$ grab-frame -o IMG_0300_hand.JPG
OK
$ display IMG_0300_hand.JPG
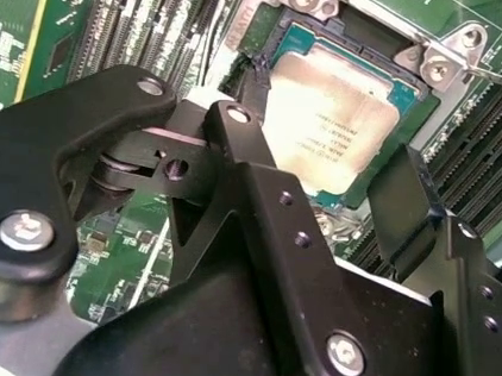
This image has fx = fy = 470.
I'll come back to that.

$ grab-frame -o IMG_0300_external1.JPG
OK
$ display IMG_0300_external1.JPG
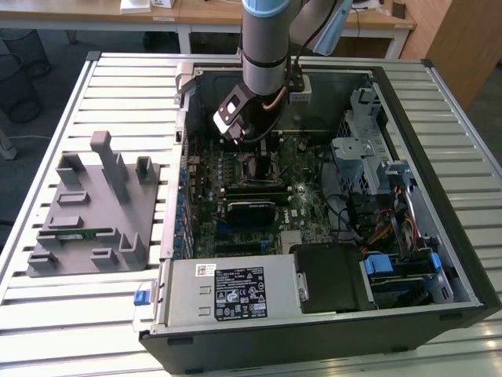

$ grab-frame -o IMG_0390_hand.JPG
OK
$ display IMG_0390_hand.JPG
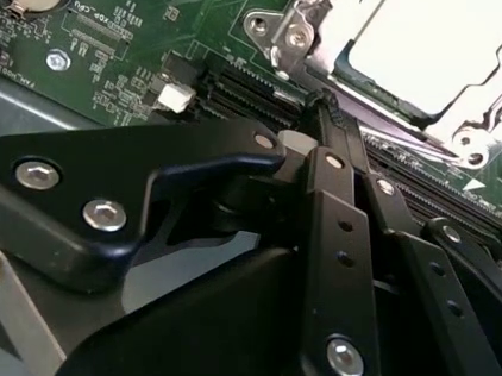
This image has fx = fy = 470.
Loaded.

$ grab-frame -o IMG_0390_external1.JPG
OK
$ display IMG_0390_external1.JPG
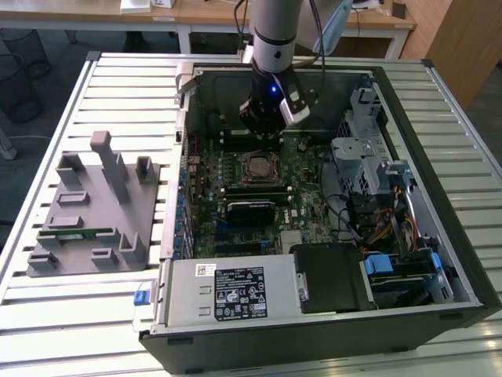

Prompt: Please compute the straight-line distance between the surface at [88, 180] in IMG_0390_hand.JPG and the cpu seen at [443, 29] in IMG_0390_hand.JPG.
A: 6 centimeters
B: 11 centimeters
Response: B: 11 centimeters

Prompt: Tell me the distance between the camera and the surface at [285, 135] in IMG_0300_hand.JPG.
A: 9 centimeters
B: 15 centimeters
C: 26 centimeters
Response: B: 15 centimeters

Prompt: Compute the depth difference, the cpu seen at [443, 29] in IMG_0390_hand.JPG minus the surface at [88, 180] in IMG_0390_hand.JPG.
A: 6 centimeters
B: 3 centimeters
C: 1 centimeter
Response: A: 6 centimeters

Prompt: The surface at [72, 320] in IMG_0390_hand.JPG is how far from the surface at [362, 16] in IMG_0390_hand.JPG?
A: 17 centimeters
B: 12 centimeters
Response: B: 12 centimeters

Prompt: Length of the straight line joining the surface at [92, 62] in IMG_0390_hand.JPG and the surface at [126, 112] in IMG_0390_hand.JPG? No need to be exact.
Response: 2 centimeters

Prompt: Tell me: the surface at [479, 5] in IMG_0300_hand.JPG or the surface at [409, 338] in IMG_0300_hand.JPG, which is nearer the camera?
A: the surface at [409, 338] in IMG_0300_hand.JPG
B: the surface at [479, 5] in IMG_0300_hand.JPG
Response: A: the surface at [409, 338] in IMG_0300_hand.JPG

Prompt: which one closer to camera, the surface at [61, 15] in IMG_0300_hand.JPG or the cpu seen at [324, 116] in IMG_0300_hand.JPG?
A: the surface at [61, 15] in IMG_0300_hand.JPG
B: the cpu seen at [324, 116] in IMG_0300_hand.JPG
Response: A: the surface at [61, 15] in IMG_0300_hand.JPG

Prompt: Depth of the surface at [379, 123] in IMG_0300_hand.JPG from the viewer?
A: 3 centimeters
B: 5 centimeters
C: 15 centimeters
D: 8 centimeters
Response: C: 15 centimeters

